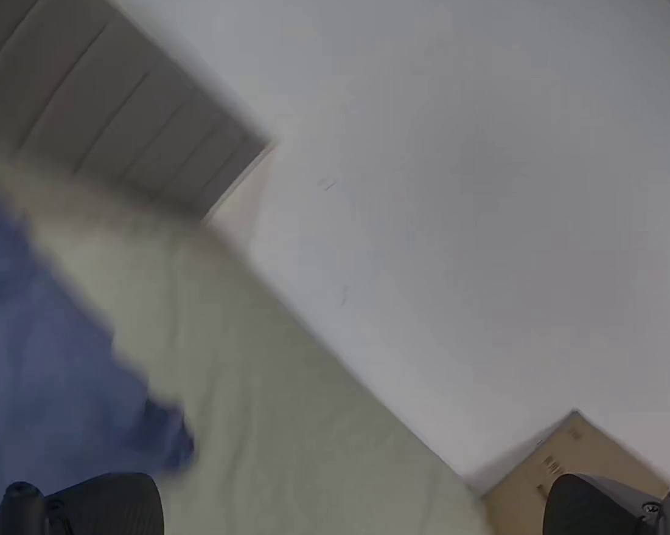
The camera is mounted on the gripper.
The range offset of point (239, 69) beyond point (584, 301) is 32cm.
The distance between the camera and point (451, 46) comes out to 119cm.
The estimated distance from point (553, 123) to point (633, 238) is 55cm.
The photo places point (425, 152) at a depth of 118cm.
Measured from the camera, point (553, 123) is 109cm away.
Between point (554, 223) and point (451, 46), the distance is 82cm.
Point (584, 301) and point (239, 69) sit about 168cm from each other.
Point (554, 223) has a depth from the camera of 108cm.
